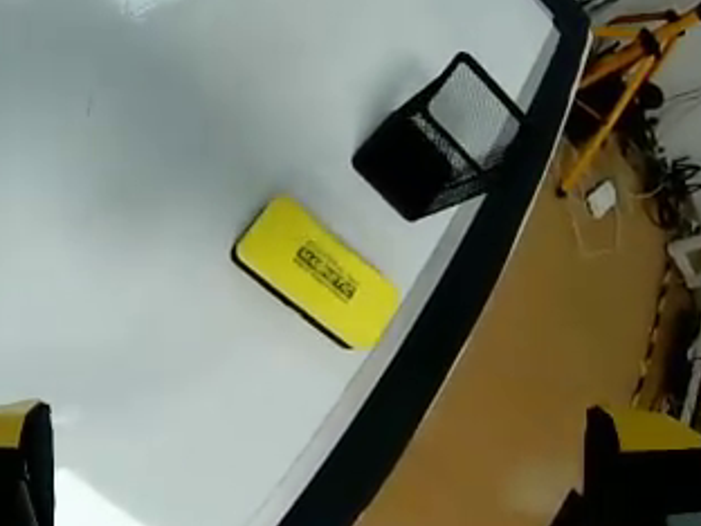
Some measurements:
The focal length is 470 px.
The breadth of the yellow eraser at <286, 248> is about 0.052 m.
Along its longest axis, the yellow eraser at <286, 248> measures 0.110 m.
